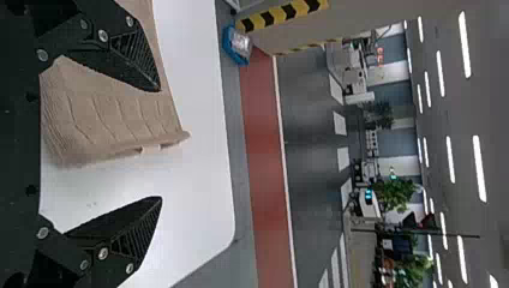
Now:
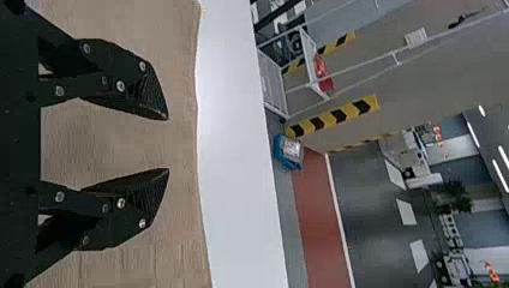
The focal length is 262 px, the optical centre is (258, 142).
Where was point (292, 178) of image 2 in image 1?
[239, 74]
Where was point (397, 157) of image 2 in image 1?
[341, 74]
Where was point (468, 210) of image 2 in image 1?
[389, 127]
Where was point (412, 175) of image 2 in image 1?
[350, 92]
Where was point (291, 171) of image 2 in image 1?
[238, 66]
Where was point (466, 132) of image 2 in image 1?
[404, 58]
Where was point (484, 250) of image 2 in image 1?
[393, 158]
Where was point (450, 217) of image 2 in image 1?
[374, 133]
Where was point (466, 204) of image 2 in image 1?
[389, 122]
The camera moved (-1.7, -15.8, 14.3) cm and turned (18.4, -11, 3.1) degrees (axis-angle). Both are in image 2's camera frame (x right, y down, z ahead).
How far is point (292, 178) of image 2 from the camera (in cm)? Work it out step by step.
Same point in image 1: (239, 74)
Lens distortion: small
Without the rotation = (239, 74) rotated by (-18.4, 11, -3.1) degrees = (288, 159)
Parallax in y = 159 - 178 = -19 px
Pixels from centre = 159 - 142 = 17 px
Depth = (focal length * move down - pixels from centre * move ahead) / parallax = (262 * (-15.8) - 17 * 14.3) / (-19) = (-4139.6 - 243.1) / (-19) = -4382.7 / (-19) = 230.7 cm
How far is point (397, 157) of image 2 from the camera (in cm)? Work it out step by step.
Same point in image 1: (341, 74)
Lens distortion: small
Without the rotation = (341, 74) rotated by (-18.4, 11, -3.1) degrees = (395, 152)
Parallax in y = 152 - 157 = -5 px, too small to triangulate
Depth ~ 744.7 cm
